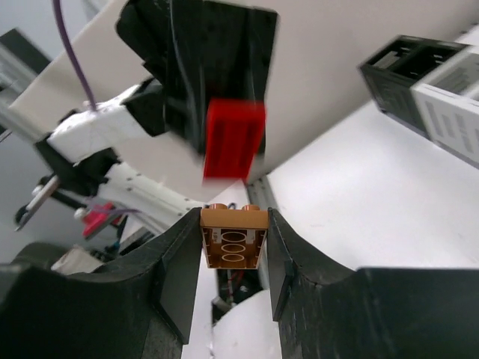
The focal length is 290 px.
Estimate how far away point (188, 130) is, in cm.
21.3
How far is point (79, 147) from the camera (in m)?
0.446
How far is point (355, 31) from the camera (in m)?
0.709
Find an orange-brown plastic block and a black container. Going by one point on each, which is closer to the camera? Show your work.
Orange-brown plastic block: at (235, 233), depth: about 15.3 cm
Black container: at (394, 69), depth: about 54.4 cm
Compare the depths: 15.3 < 54.4
Answer: orange-brown plastic block
